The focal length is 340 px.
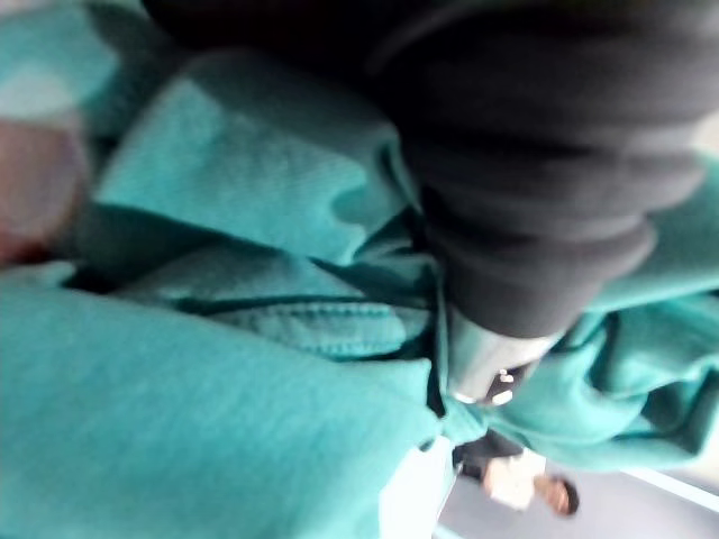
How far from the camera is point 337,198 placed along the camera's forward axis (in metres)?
0.06

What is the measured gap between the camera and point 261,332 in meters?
0.06

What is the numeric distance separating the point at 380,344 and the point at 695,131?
60 millimetres

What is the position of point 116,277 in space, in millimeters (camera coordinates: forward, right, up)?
(65, -48, 0)

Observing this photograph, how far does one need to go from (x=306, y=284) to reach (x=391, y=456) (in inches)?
1.50

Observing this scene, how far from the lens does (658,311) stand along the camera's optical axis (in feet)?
0.28

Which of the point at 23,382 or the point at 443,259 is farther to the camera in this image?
the point at 443,259

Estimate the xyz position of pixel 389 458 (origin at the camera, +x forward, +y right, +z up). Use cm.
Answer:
(6.7, 0.4, -3.5)

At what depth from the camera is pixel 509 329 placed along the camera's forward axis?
0.217ft

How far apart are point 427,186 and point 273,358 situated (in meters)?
0.04

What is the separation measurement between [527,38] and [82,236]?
0.08m

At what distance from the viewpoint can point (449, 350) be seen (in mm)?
79

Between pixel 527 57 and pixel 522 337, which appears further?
pixel 522 337

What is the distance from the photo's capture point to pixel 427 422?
0.249 ft

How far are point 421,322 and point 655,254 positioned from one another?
49 millimetres

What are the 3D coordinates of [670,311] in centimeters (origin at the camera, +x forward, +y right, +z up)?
(8.4, 7.4, -0.8)

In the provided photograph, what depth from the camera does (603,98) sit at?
4.1cm

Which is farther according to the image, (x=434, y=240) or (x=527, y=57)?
(x=434, y=240)

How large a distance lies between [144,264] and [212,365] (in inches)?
1.06

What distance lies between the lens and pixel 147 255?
0.07m

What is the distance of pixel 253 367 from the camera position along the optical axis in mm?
57
